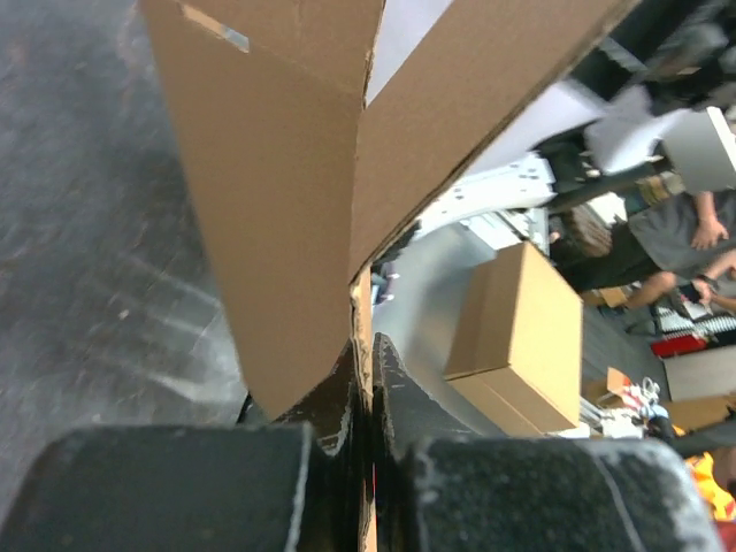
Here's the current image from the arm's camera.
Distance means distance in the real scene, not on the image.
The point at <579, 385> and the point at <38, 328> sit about 72 centimeters from each other.
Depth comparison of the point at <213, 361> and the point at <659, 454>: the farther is the point at <213, 361>.
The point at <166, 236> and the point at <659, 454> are 53 centimeters apart.
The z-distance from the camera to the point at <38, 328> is 39 centimeters.
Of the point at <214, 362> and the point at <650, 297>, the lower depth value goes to the point at <214, 362>.
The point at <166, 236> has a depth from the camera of 49 centimeters.
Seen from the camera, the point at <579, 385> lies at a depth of 72 centimeters.
